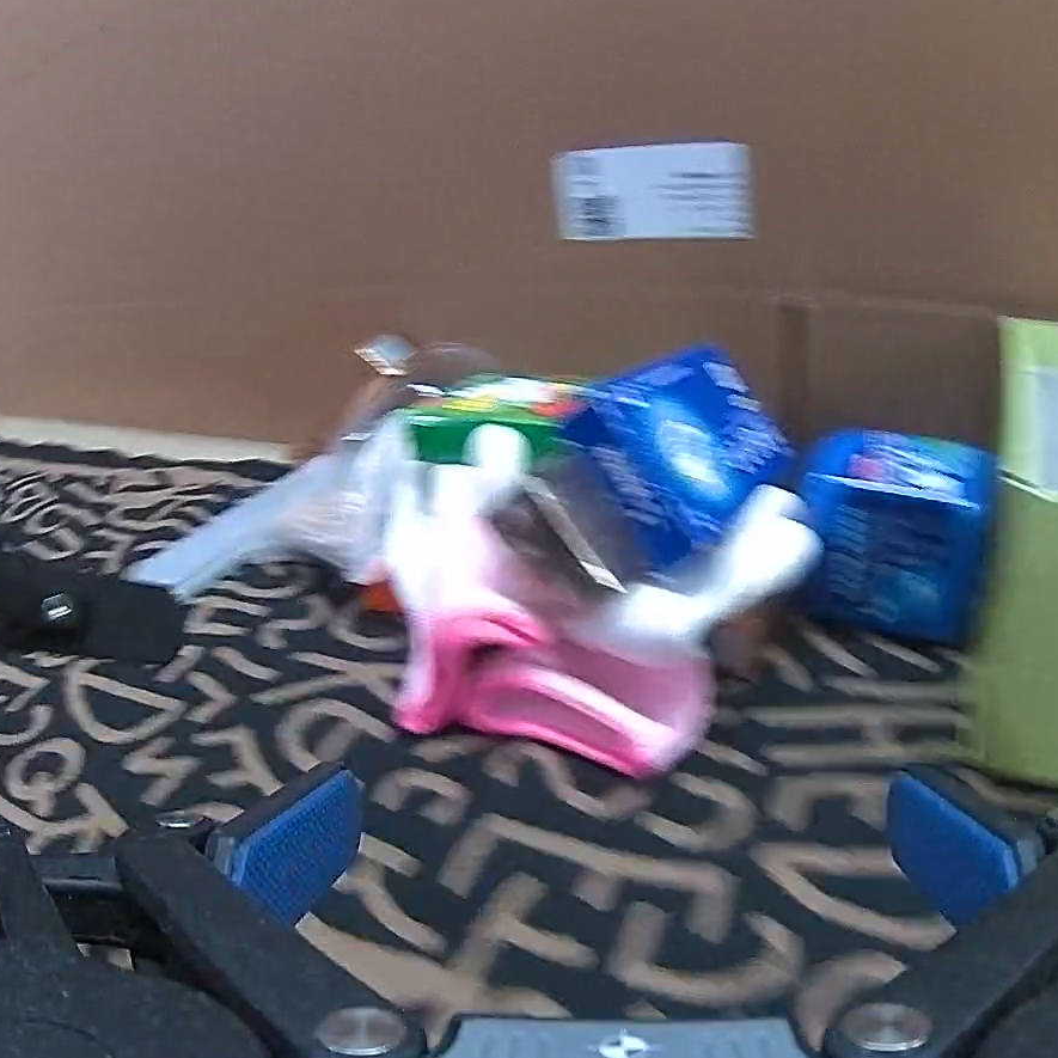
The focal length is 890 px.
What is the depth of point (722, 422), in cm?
29.5
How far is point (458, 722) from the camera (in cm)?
26.3
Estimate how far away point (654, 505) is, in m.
0.25
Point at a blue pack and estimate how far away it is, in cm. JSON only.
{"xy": [903, 509], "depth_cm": 26.9}
